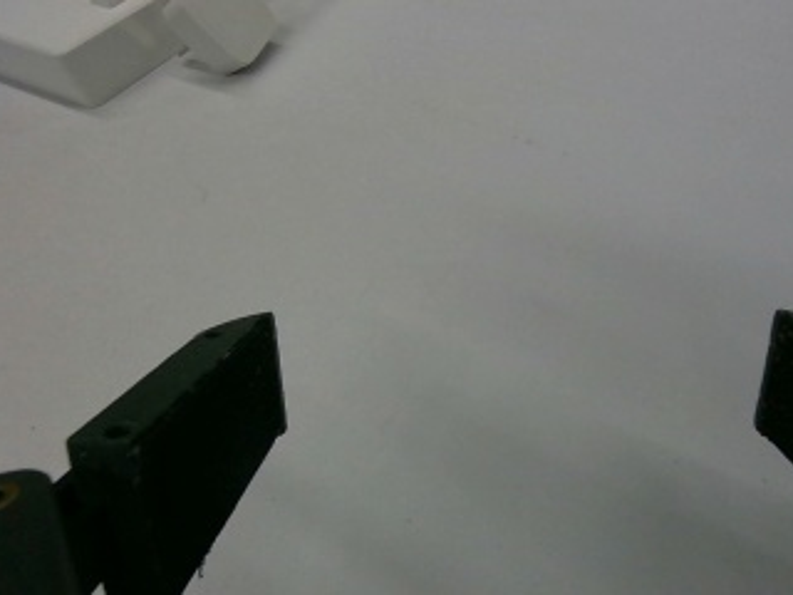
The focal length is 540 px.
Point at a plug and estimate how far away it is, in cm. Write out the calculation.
Location: (226, 30)
Opposite edges: (177, 37), (273, 37)
Size in the image = 273 − 177 = 96 px
Physical size ≈ 3.9 cm
Depth = focal length × physical size ÷ size in the image = 540 × 3.9 ÷ 96 = 21.9 cm
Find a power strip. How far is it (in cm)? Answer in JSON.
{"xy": [60, 43], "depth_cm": 21.7}
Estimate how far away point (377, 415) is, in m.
0.138
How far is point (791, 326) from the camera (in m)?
0.085
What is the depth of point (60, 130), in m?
0.222
